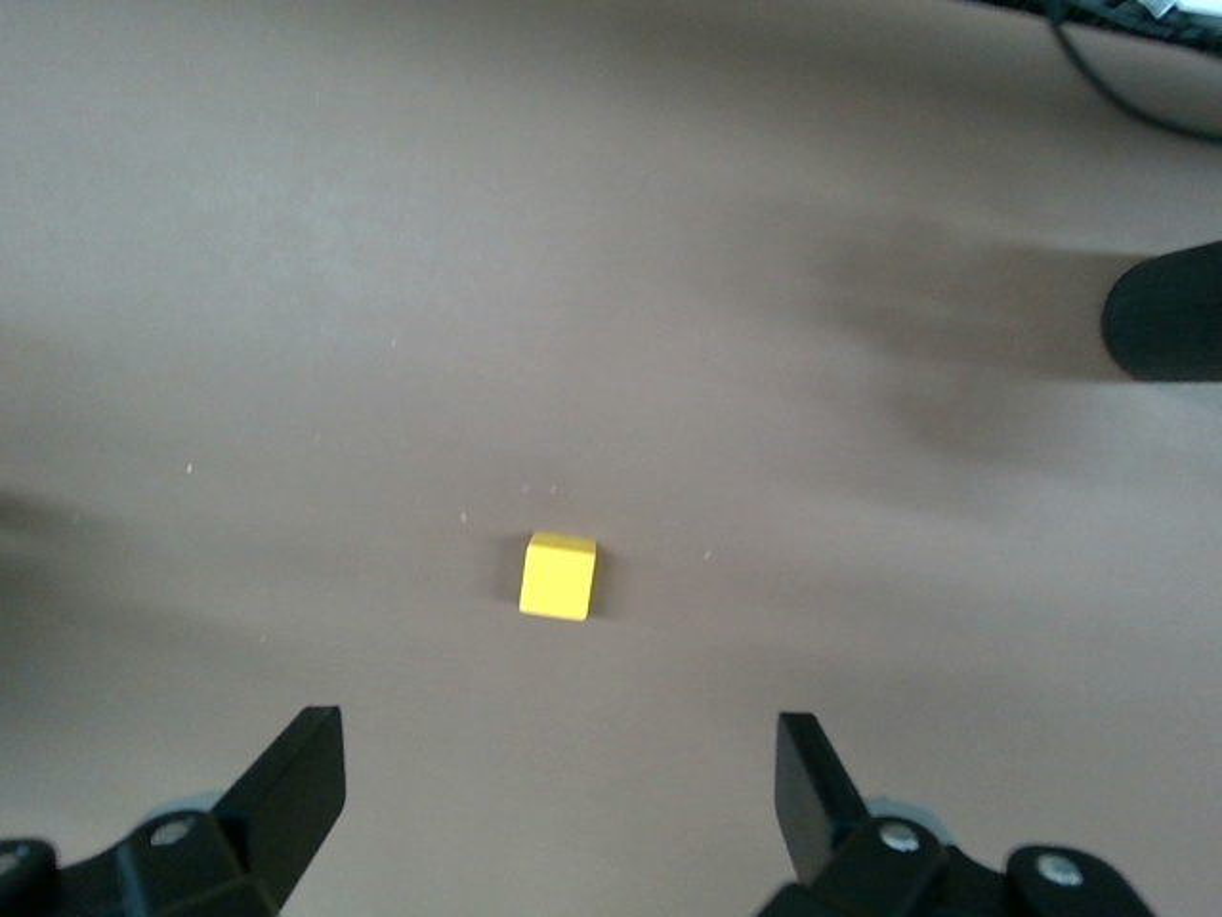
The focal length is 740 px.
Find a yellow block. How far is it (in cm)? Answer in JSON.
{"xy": [558, 577], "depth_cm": 53.7}
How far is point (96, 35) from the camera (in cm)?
54.8
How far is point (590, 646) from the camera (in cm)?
59.5
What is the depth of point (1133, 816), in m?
0.60
